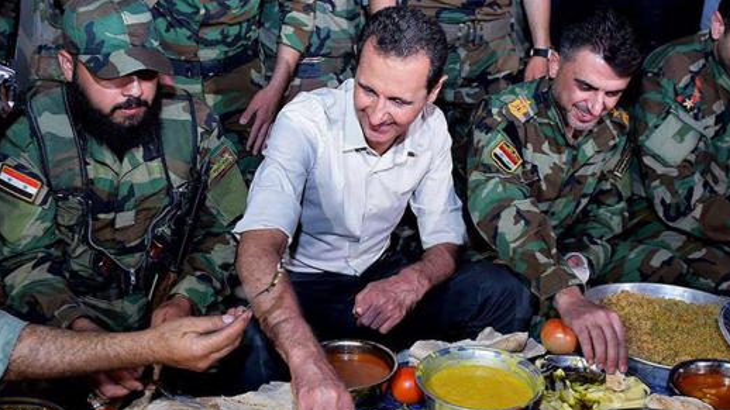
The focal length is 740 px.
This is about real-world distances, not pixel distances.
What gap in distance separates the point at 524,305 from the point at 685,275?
3.76ft

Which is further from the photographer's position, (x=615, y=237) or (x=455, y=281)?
(x=615, y=237)

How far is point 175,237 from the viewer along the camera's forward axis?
320cm

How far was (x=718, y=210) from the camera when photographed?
3.92 metres

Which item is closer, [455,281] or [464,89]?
[455,281]

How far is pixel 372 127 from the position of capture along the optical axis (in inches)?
118

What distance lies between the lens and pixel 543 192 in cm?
368

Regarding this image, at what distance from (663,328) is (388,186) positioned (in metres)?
1.28

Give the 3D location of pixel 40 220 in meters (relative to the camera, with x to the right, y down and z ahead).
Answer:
(-1.25, 0.06, 2.86)

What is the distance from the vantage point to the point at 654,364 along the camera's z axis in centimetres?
238

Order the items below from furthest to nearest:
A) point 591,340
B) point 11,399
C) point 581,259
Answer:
point 581,259 > point 591,340 > point 11,399

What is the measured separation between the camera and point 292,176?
117 inches

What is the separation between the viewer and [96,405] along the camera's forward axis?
90.8 inches

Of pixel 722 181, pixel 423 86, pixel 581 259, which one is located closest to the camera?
pixel 423 86

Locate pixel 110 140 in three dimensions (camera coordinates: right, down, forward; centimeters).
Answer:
(-102, -26, 299)

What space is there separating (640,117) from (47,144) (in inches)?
117

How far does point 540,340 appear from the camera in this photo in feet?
9.38

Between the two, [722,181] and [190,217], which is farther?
[722,181]

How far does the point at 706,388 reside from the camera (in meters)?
2.37

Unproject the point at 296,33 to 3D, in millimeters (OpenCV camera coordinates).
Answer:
(-371, -933, 4068)

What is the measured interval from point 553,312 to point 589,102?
97cm

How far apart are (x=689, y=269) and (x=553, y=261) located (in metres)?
1.29

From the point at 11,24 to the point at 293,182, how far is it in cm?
184
